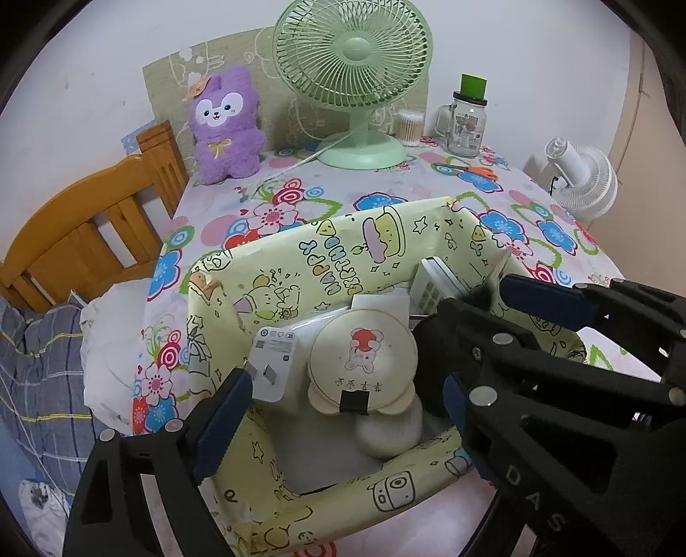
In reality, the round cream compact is 7 centimeters wide.
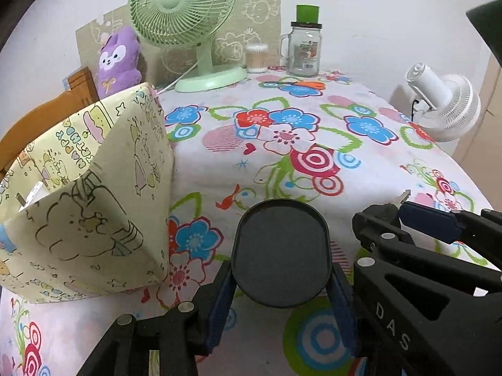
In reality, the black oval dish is 6 centimeters wide.
